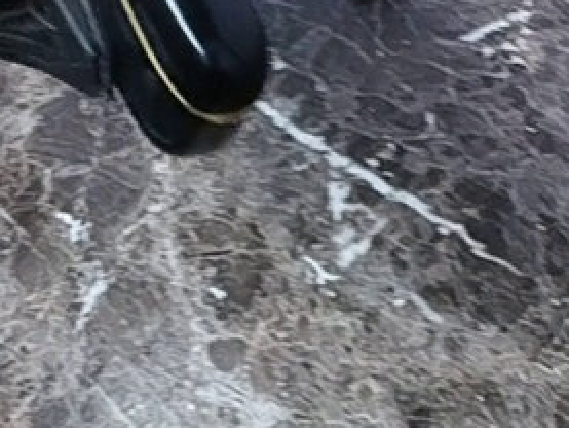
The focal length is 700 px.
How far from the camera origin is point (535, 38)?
0.320 m

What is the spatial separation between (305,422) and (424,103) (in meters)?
0.155

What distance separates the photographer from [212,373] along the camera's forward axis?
28.0 cm

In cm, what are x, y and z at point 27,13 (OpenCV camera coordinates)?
(-7.3, -5.5, 18.4)

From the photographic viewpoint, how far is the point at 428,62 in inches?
13.12

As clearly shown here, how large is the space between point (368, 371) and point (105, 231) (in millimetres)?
154

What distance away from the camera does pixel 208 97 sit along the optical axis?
0.443 feet

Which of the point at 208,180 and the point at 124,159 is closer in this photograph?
the point at 208,180

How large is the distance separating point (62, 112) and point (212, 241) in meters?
0.155

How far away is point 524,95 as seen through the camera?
0.303m

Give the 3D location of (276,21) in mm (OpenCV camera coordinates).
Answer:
(-5, -108, 388)

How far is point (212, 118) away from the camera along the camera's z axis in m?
0.139

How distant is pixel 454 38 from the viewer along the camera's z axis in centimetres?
33.6

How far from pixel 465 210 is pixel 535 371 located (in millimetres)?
75

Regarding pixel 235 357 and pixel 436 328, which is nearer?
pixel 436 328

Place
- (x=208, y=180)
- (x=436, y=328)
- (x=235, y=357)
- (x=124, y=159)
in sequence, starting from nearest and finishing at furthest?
1. (x=436, y=328)
2. (x=235, y=357)
3. (x=208, y=180)
4. (x=124, y=159)

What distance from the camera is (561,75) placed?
302mm

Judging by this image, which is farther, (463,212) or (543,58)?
(543,58)

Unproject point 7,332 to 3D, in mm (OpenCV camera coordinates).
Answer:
(-137, 59, 328)

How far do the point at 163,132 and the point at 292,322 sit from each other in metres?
0.151

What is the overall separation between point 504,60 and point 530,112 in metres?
0.035

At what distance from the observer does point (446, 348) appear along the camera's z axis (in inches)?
9.97

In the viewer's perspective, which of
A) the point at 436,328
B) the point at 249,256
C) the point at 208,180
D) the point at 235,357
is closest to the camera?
the point at 436,328
